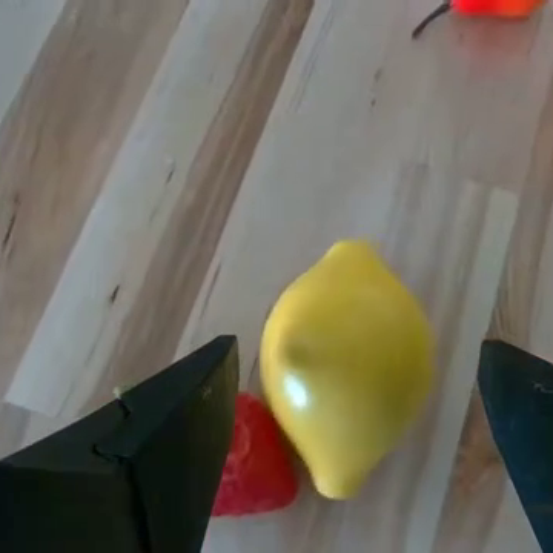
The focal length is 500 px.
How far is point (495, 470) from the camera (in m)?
0.140
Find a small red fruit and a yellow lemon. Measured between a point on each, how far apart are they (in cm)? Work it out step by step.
Small red fruit: pixel (248, 470), depth ≈ 12.0 cm
Yellow lemon: pixel (344, 364), depth ≈ 11.0 cm
Gap in the image plane ≈ 3.6 cm
Depth gap = 12.0 − 11.0 = 1.0 cm
Straight-line distance = √(gap in the image plane² + depth gap²) = √(3.6² + 1.0²) = 3.7 cm
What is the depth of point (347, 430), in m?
0.111
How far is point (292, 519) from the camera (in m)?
0.138
